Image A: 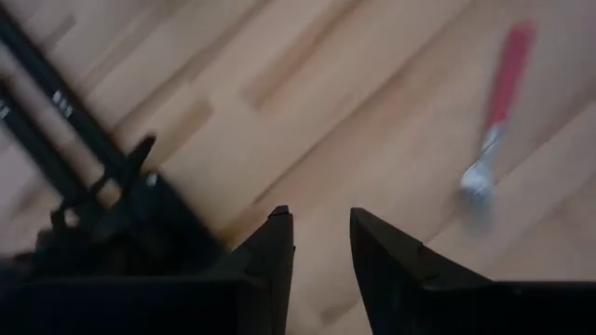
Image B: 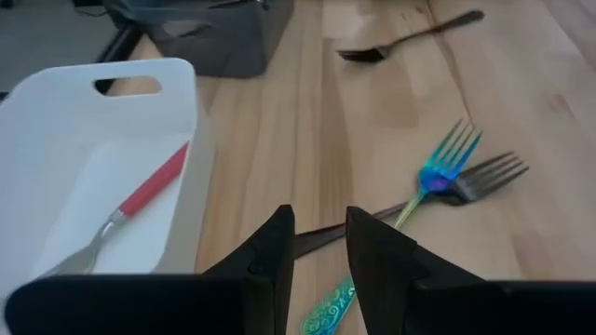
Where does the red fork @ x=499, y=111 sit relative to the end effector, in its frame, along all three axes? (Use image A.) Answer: 17.0 cm right, 1.4 cm up and 17.7 cm forward.
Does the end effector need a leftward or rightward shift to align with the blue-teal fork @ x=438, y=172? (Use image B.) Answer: Right.
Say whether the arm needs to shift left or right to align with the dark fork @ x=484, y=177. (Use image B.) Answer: Right.
